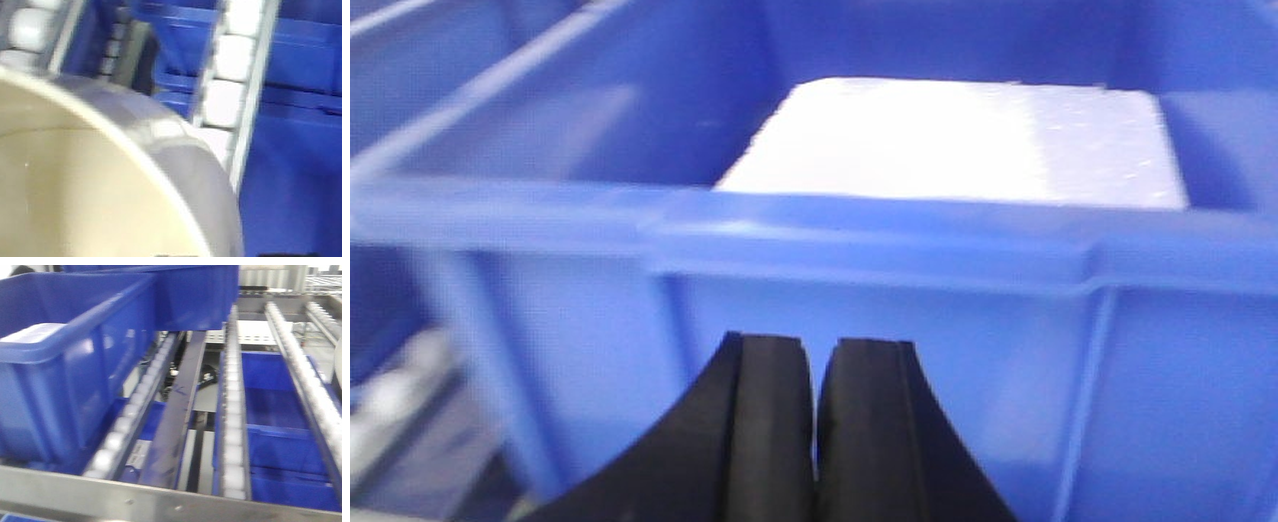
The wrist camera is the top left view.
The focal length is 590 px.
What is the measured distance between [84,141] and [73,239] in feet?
0.096

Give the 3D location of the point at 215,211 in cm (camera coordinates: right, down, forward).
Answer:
(0.9, 1.6, 11.3)

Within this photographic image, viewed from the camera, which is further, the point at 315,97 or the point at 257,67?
the point at 315,97

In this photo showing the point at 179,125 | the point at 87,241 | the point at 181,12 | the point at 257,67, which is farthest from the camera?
the point at 181,12

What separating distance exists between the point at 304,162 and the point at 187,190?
85.3 centimetres

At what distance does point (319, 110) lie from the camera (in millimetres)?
837

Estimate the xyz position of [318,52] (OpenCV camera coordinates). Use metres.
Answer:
(0.188, -0.098, 0.738)

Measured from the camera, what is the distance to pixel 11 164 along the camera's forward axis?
175 millimetres

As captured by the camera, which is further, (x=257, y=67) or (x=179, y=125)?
(x=257, y=67)

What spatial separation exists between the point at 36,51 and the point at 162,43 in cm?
33.9

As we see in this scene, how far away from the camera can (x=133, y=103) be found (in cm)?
11.5

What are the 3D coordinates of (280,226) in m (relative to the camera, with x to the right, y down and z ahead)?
(0.173, 0.155, 0.917)

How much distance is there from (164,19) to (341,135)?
0.302 m

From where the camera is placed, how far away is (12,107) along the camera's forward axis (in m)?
0.163

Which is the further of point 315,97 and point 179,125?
point 315,97

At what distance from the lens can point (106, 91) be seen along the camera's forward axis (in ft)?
0.361

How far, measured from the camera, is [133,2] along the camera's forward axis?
0.745 metres

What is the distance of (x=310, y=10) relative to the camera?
30.78 inches

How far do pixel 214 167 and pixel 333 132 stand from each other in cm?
72.0

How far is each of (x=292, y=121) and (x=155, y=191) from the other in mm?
703

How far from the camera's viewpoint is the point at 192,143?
131 mm

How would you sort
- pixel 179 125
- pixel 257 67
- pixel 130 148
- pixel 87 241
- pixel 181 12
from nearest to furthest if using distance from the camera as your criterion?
pixel 130 148 → pixel 179 125 → pixel 87 241 → pixel 257 67 → pixel 181 12

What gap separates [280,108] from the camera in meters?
0.848
